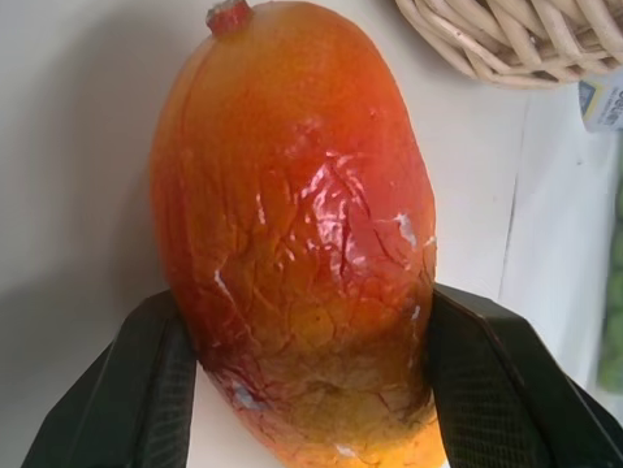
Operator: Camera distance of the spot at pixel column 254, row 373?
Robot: 7.9 cm
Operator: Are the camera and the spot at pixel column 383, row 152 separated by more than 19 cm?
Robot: no
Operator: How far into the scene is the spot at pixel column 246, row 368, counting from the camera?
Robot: 7.8 cm
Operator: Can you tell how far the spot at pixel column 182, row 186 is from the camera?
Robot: 7.2 cm
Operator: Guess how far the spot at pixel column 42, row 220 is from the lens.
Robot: 8.6 cm
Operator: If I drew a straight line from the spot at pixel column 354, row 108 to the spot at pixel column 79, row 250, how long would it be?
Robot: 5.5 cm
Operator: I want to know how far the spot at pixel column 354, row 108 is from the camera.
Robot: 7.3 cm
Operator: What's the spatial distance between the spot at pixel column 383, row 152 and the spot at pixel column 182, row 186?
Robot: 2.9 cm
